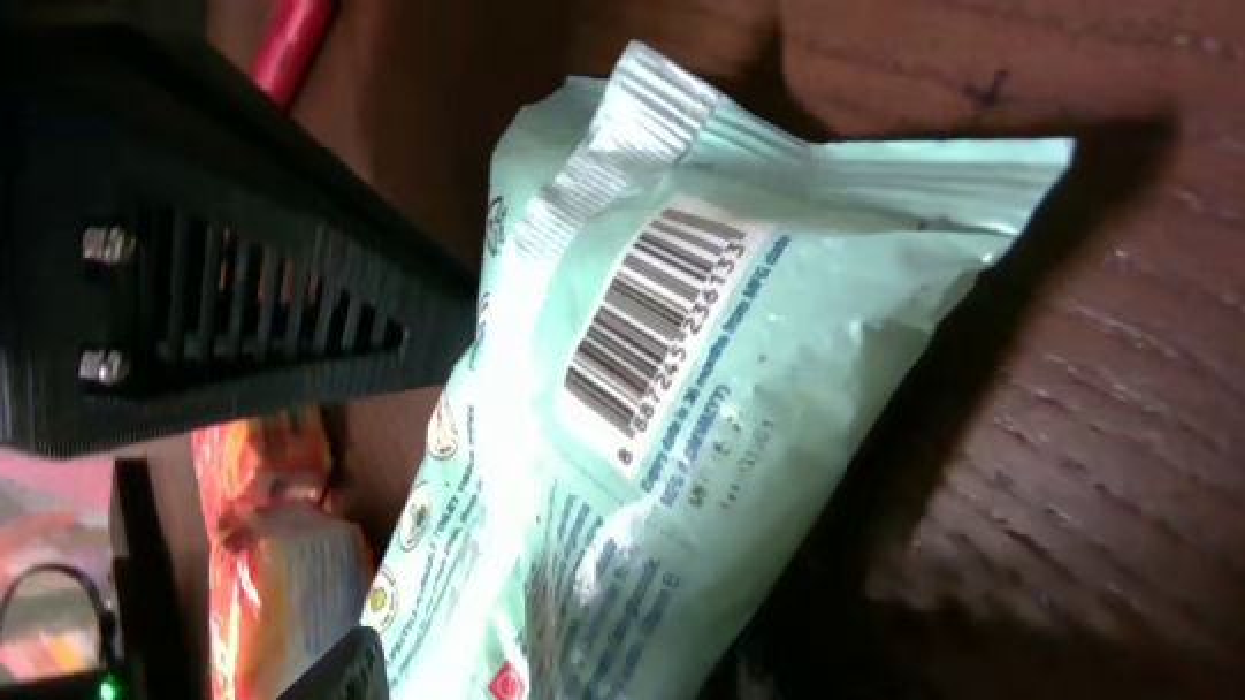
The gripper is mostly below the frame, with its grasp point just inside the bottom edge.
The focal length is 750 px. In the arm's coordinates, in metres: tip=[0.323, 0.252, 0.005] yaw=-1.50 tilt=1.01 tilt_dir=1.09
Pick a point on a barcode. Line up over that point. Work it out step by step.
Barcode: pixel (673, 277)
Spot straight below the gripper: (550, 684)
Error right in the picture ~ 0.019 m
Error up in the picture ~ 0.050 m
Picture right, in the arm's axes = (cos(yaw), sin(yaw)) = (cos(-1.50), sin(-1.50)) = (0.071, -0.997)
Picture up, in the arm's axes = (-sin(yaw), cos(yaw)) = (0.997, 0.071)
Move = error right * picture right + error up * picture up = 0.019 * (0.071, -0.997) + 0.050 * (0.997, 0.071) = (0.051, -0.015) m
Target = tip + move = (0.323, 0.252) + (0.051, -0.015) = (0.374, 0.237) m
Length of the move = sqrt(0.051**2 + (-0.015)**2) = 0.053 m
Lined up already (within 0.02 m)? 0.053 >= 0.02, so no
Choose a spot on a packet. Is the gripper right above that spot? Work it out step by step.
Packet: pixel (728, 268)
Spot straight below the gripper: (550, 684)
Error right in the picture ~ 0.026 m
Error up in the picture ~ 0.049 m
Picture right, in the arm's axes = (cos(yaw), sin(yaw)) = (cos(-1.50), sin(-1.50)) = (0.071, -0.997)
Picture up, in the arm's axes = (-sin(yaw), cos(yaw)) = (0.997, 0.071)
Move = error right * picture right + error up * picture up = 0.026 * (0.071, -0.997) + 0.049 * (0.997, 0.071) = (0.051, -0.022) m
Target = tip + move = (0.323, 0.252) + (0.051, -0.022) = (0.374, 0.230) m
Length of the move = sqrt(0.051**2 + (-0.022)**2) = 0.056 m
Lined up (within 0.02 m)? 0.056 >= 0.02, so no
